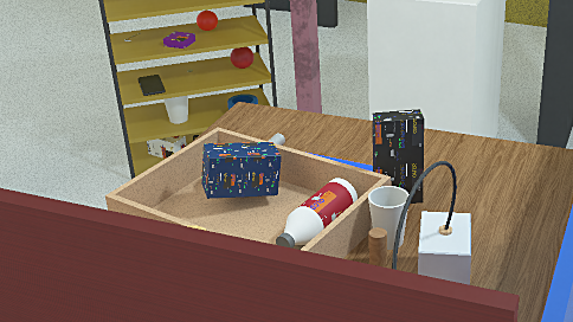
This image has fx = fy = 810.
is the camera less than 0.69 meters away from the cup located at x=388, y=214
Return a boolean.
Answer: False
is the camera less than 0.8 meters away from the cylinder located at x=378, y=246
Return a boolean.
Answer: False
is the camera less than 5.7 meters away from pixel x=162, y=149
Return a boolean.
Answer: True
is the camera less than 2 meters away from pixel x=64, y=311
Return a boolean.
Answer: True
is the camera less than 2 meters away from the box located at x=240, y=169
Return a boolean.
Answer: True
